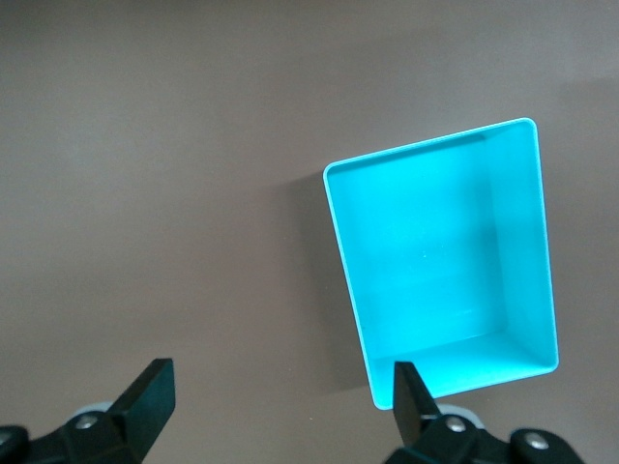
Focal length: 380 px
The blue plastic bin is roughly 0.257m across.
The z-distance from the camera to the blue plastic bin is 0.535m.
